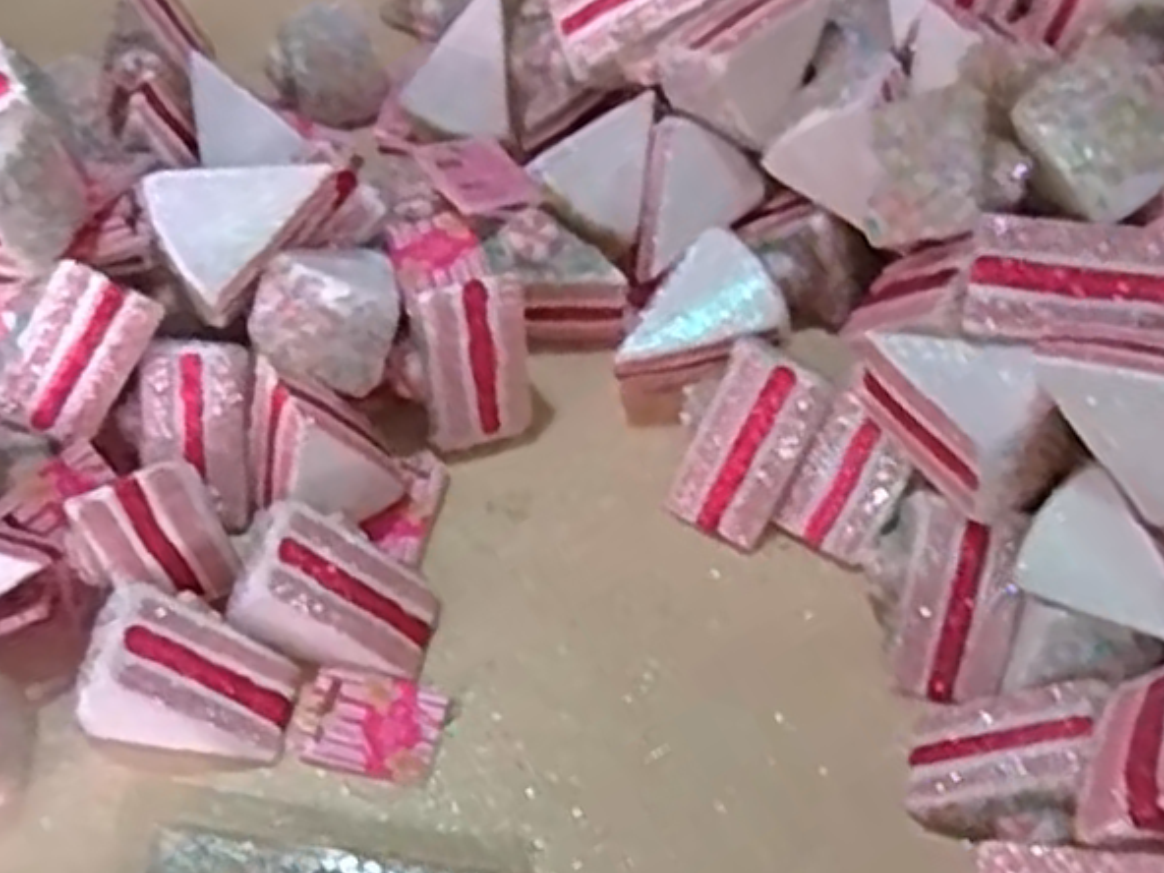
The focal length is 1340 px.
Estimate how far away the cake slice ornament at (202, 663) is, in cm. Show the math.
Edge pixels: (85, 654), (293, 709)
True size ≈ 9.5 cm
Size in the image = √((293 - 85)² + (709 - 654)²) = 215 px
Distance = focal length · true size / size in the image = 1340 · 9.5 / 215 = 59.2 cm
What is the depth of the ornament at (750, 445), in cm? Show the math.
Edge pixels: (787, 356), (699, 531)
True size ≈ 9.5 cm
Size in the image = √((787 - 699)² + (531 - 356)²) = 196 px
Distance = focal length · true size / size in the image = 1340 · 9.5 / 196 = 64.9 cm
